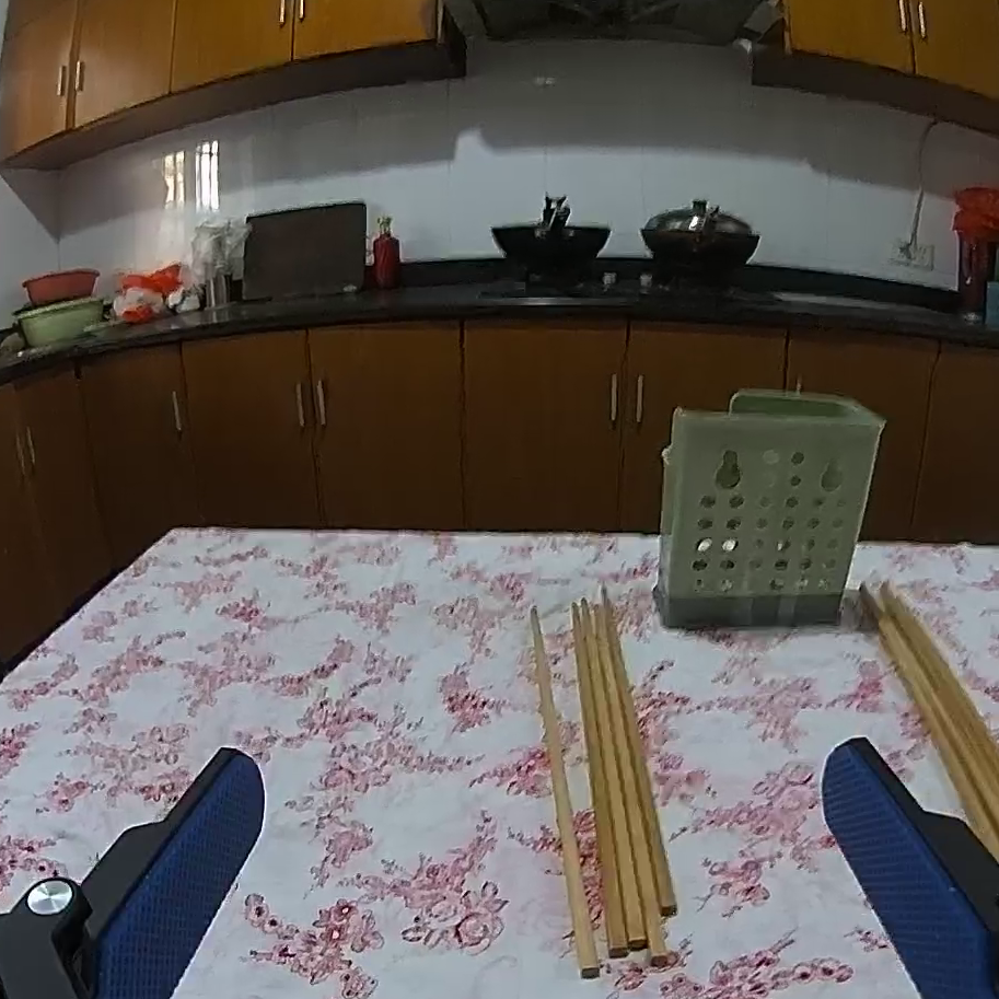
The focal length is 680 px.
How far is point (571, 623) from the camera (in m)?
0.447
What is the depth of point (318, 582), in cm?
49.7
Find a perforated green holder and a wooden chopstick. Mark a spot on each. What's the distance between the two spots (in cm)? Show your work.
Perforated green holder: pixel (767, 480), depth ~ 39.5 cm
Wooden chopstick: pixel (543, 673), depth ~ 38.9 cm
Offset in the image plane ~ 17.8 cm
Depth offset = 39.5 - 38.9 = 0.6 cm
Distance = sqrt(offset in the image plane**2 + depth offset**2) = sqrt(17.8**2 + 0.6**2) = 17.8 cm
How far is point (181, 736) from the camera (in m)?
0.324
